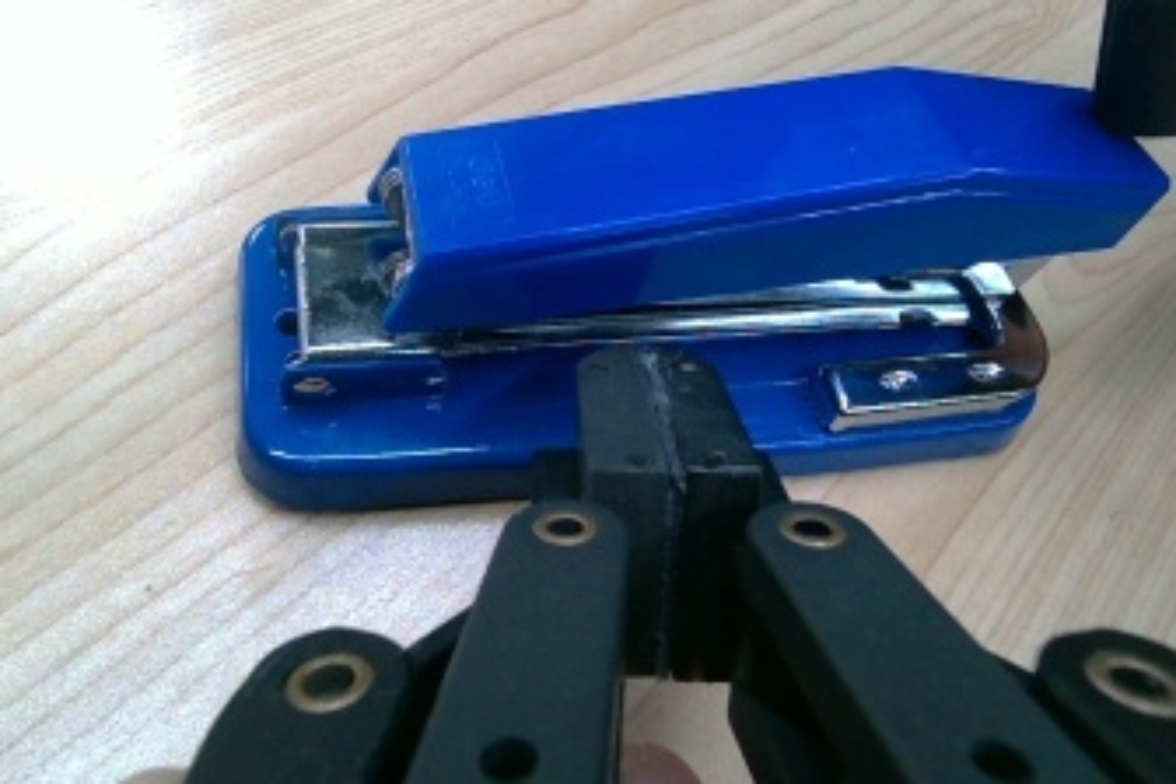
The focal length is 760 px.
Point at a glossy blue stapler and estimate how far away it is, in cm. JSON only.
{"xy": [782, 229], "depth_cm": 9.4}
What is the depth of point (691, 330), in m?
0.113
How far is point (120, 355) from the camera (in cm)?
11.4
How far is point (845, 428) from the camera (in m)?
0.118
